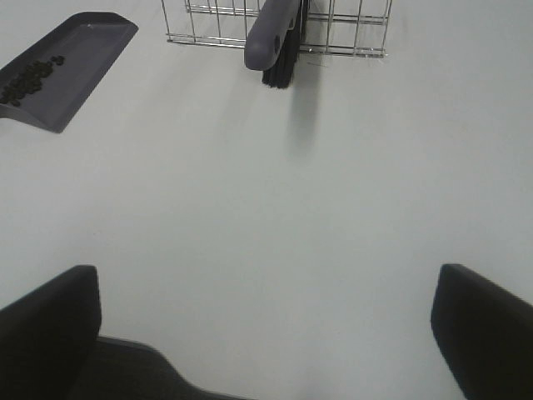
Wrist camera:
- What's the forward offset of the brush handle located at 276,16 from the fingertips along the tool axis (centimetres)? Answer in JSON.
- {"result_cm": 30.0}
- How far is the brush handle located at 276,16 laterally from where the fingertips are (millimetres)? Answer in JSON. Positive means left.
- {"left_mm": -15}
